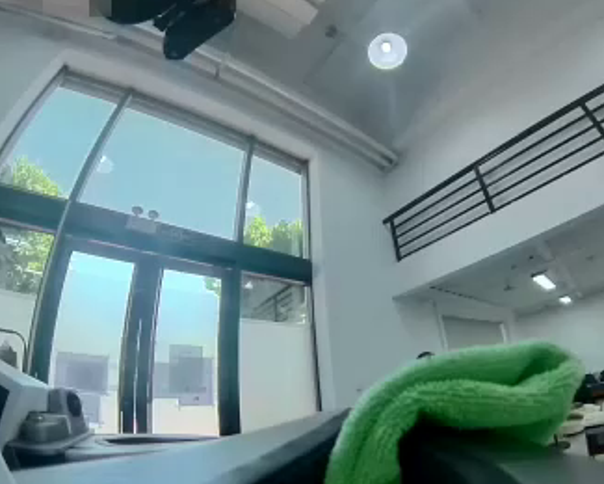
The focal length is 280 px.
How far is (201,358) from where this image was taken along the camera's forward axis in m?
2.388

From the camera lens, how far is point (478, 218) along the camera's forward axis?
9.149ft

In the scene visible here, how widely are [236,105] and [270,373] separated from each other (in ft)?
10.564

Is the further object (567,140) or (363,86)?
(363,86)

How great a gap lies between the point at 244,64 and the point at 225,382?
3589 mm

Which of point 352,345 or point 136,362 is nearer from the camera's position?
point 136,362

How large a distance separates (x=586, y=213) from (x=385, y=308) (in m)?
2.542

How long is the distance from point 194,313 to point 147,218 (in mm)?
995

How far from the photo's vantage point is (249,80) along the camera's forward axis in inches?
136.77

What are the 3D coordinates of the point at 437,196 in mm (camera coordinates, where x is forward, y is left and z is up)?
(3545, -1835, 667)

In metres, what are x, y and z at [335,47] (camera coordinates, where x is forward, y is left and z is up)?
(3.751, -0.371, 2.867)

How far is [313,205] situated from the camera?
12.298ft

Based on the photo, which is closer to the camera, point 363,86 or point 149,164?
point 149,164

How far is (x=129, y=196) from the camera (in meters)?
2.705

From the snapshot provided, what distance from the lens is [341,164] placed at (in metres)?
4.291

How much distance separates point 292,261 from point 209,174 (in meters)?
1.430

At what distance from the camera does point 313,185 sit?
390.9 centimetres

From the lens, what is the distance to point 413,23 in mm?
3332

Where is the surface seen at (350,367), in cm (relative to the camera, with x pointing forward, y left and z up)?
(274.7, -47.6, -132.8)

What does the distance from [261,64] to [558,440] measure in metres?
7.260

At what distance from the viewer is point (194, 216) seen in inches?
118.64
